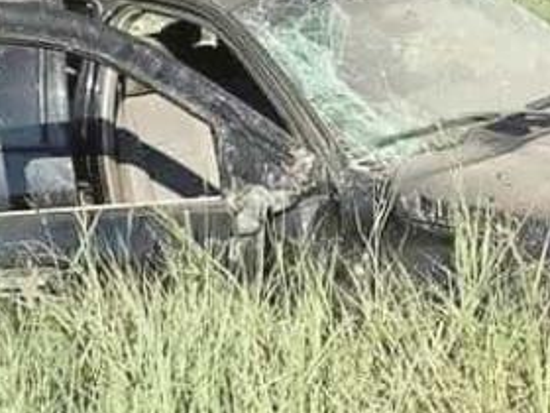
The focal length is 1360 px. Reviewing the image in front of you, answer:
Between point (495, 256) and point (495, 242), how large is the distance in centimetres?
6

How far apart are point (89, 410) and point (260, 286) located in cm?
67

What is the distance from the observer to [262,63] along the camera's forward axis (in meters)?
3.99

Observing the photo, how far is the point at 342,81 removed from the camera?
4.04 m

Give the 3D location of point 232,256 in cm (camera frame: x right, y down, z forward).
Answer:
(-12, 14, 376)

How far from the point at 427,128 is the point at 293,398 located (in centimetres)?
125

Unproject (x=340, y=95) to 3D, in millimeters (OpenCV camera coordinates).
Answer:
(193, -326, 3980)

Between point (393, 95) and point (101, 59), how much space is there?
888 mm

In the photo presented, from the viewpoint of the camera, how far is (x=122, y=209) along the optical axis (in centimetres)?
393

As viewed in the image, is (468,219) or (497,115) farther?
(497,115)

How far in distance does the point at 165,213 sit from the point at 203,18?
0.67m

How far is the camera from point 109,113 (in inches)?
167

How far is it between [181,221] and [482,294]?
939 millimetres

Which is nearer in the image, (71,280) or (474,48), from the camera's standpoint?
(71,280)

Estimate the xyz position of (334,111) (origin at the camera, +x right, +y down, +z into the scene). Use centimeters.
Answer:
(17, -27, 391)

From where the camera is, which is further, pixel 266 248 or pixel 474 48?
pixel 474 48

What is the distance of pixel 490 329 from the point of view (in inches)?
125

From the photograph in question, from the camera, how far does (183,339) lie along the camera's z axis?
3.25 meters

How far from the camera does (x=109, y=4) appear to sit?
4.34m

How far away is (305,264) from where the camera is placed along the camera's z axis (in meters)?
3.60

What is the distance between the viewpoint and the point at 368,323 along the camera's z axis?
10.9 feet
